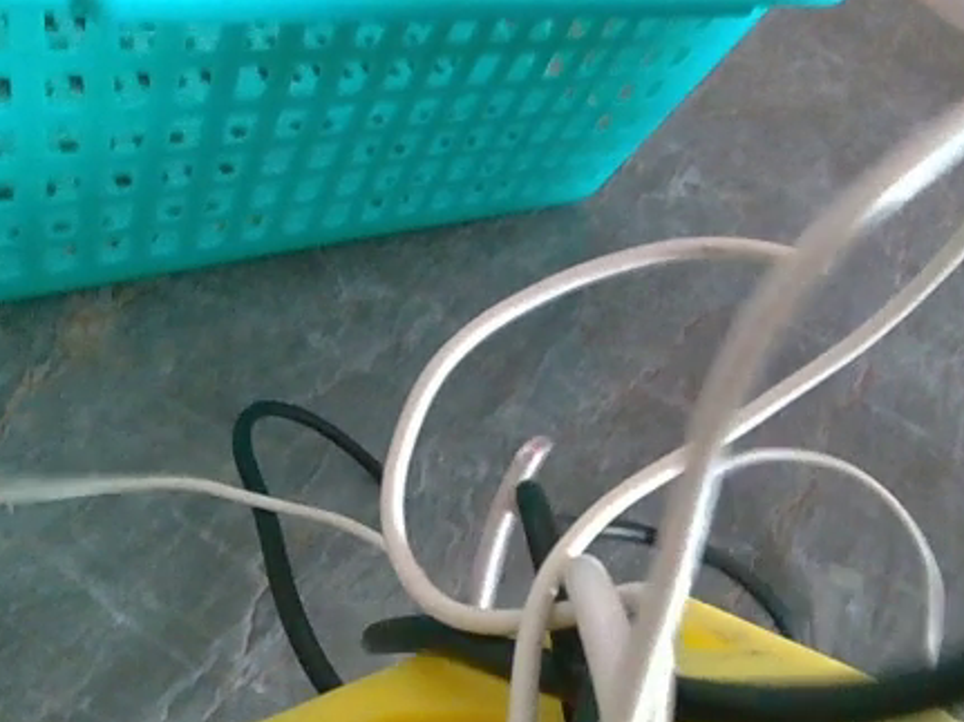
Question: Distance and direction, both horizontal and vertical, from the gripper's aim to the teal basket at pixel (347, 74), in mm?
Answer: 55mm left, then 39mm up.

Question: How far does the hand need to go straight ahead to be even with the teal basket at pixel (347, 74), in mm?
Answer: 114mm.

